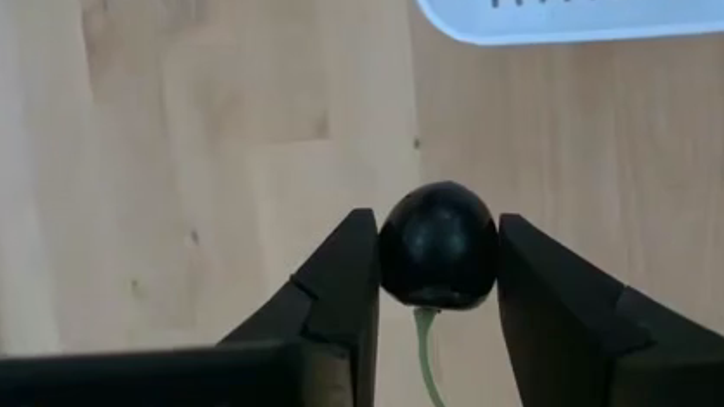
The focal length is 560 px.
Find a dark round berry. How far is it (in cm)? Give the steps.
Pixel: (437, 243)
Edges: (438, 182), (438, 307)
Span in the image = 307 − 182 = 125 px
Physical span ≈ 2.2 cm
Distance from the camera = focal length × physical span / span in the image = 560 × 2.2 / 125 = 9.9 cm
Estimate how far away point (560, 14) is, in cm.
25.1
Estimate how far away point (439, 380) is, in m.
0.288
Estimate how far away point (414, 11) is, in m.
0.269
